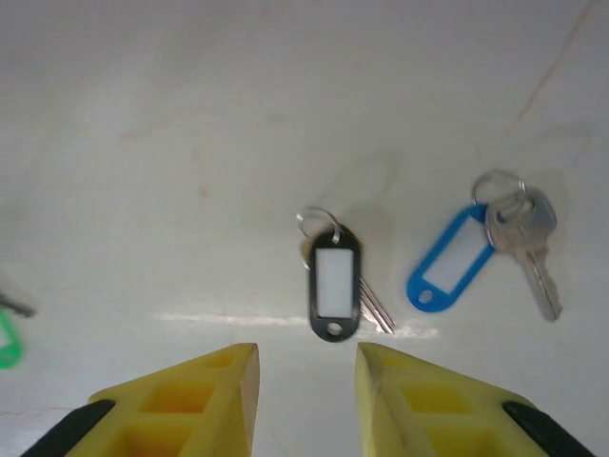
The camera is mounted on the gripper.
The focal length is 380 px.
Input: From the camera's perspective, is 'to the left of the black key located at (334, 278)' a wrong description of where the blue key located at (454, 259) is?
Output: yes
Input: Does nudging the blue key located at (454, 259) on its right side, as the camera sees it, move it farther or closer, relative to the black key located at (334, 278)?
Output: closer
